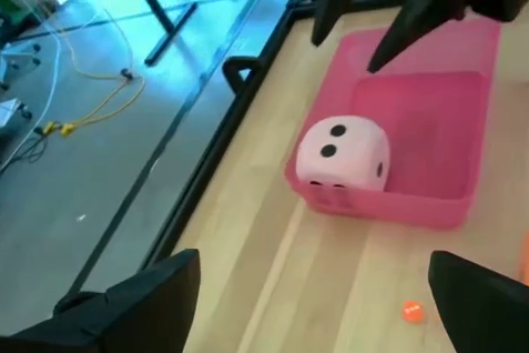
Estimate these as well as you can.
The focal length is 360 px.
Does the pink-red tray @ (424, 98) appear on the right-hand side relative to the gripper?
Yes.

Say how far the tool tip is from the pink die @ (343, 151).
254 millimetres.

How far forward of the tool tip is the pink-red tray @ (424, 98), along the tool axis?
376 millimetres.

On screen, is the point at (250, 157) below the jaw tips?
No.

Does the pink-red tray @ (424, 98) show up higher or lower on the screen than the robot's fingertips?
Higher.

